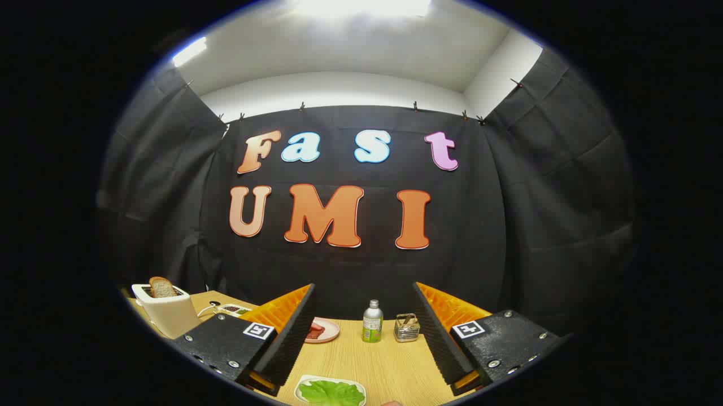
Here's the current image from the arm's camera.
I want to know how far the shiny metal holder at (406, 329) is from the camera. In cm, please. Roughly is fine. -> It's about 44 centimetres away.
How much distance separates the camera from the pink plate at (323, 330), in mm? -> It's roughly 507 millimetres from the lens.
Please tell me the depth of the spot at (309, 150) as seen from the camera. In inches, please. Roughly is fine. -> That's 39 inches.
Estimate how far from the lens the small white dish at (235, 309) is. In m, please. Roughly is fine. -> Maybe 0.49 metres.
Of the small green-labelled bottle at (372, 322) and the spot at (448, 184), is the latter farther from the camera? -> yes
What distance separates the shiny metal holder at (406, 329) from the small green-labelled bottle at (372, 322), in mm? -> The distance is about 113 millimetres.
